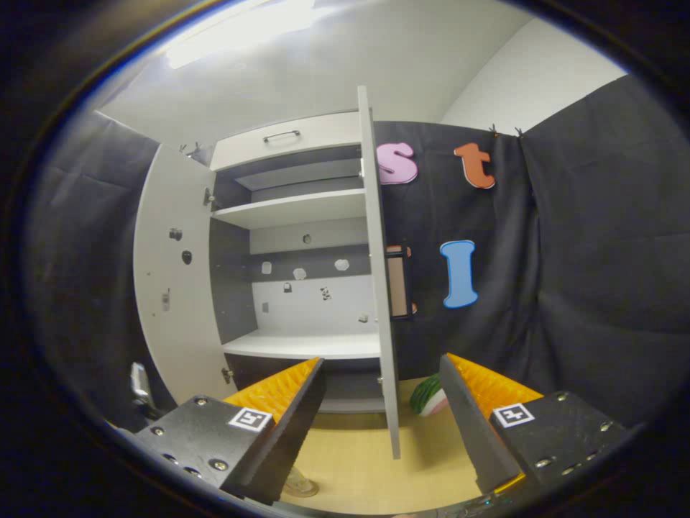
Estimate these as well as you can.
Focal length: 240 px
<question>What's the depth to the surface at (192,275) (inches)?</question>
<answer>~19.5in</answer>
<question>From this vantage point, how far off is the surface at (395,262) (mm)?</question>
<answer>~859mm</answer>
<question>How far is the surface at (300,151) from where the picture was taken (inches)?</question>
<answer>~22.5in</answer>
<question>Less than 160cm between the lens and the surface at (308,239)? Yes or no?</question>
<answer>yes</answer>
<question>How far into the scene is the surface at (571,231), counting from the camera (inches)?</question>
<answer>~23.6in</answer>
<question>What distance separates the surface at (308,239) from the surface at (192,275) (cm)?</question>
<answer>~44.2cm</answer>
